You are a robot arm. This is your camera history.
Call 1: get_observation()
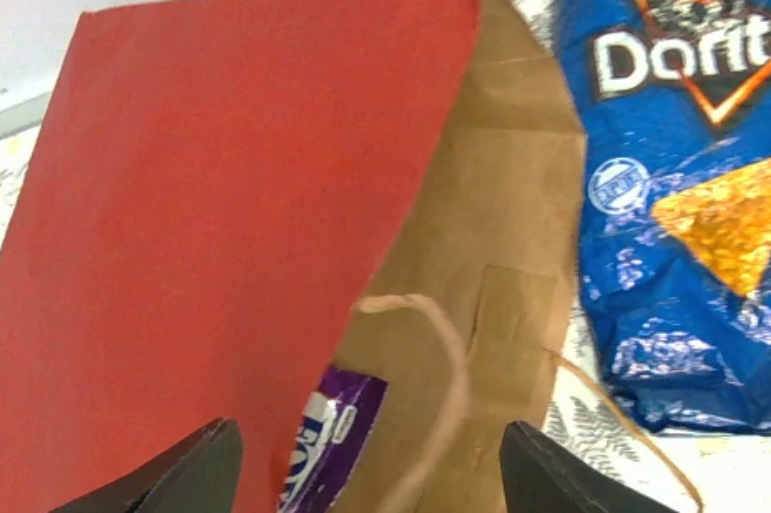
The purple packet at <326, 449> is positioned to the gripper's left.
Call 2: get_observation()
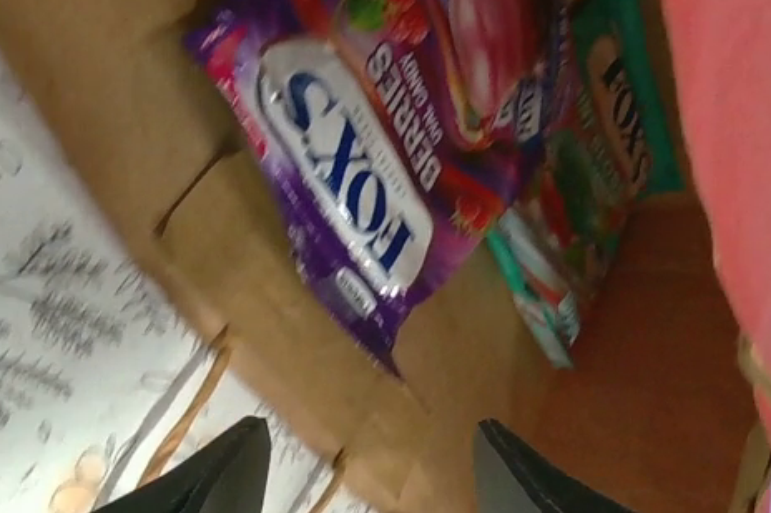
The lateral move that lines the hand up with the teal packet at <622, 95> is 0.131m to the right.
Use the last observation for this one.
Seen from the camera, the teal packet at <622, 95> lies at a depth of 0.341m.
